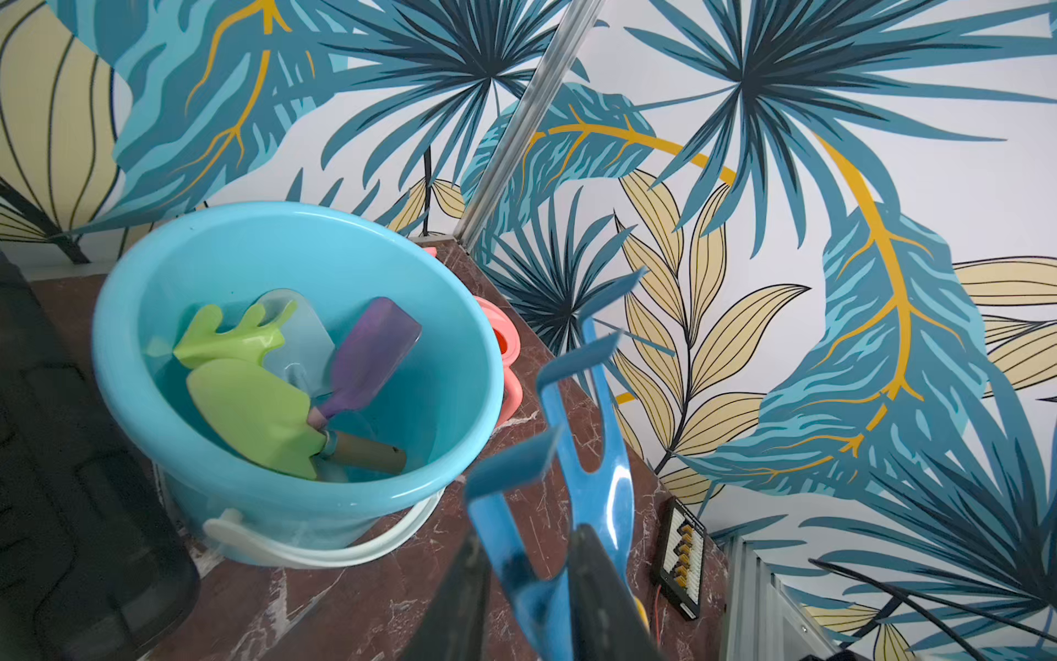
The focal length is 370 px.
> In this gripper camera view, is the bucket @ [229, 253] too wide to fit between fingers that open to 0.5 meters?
no
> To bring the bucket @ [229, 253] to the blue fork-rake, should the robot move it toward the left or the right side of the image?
right
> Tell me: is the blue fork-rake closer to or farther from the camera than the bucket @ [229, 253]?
closer
